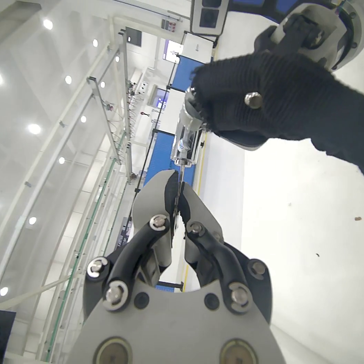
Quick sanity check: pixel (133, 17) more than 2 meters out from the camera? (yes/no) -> yes
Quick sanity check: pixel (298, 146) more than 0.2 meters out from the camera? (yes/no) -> yes
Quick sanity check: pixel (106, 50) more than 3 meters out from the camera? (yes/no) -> yes
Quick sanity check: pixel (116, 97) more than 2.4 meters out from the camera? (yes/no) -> yes
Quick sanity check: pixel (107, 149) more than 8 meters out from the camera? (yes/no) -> no
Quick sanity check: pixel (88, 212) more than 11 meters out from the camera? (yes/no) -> no
